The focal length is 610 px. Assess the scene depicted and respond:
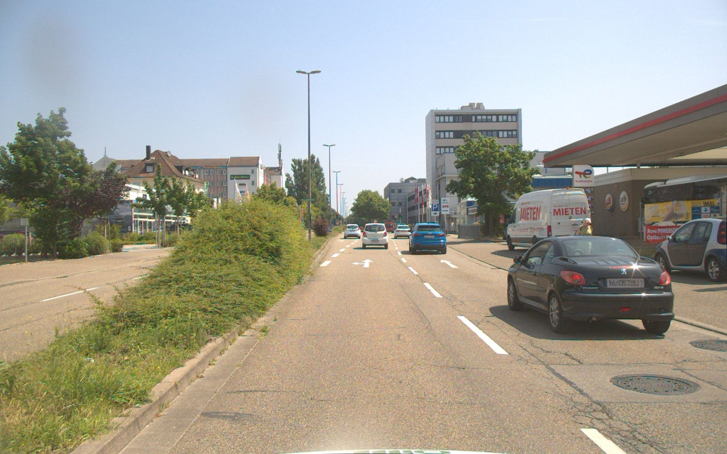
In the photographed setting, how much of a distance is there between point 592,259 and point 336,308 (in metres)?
4.74

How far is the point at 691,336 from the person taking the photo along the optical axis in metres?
8.22

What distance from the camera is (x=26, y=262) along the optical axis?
28354mm

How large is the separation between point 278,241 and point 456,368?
21.0 feet

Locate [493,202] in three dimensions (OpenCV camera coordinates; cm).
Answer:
(954, -148, 4694)

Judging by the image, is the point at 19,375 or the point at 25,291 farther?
the point at 25,291

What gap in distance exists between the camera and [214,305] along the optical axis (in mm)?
8103

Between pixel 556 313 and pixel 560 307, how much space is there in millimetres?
350

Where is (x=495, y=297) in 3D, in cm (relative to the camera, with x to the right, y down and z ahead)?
(267, 150, 1293)

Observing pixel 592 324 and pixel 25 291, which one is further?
pixel 25 291

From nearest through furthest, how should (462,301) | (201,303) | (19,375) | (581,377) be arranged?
(19,375) → (581,377) → (201,303) → (462,301)

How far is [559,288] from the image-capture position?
9.00m

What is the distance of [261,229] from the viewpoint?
479 inches

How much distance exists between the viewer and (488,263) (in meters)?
24.4

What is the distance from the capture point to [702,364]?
263 inches

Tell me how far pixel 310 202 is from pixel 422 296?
24401 mm

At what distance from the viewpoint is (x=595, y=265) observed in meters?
8.02

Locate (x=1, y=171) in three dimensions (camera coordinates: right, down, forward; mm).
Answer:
(-16940, -2250, 28139)

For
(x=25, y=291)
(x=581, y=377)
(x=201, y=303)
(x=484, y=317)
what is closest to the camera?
(x=581, y=377)

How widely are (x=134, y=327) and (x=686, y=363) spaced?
6.09 metres

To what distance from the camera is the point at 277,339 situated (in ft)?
26.6

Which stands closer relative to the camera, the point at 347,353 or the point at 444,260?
the point at 347,353

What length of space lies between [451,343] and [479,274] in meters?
11.1
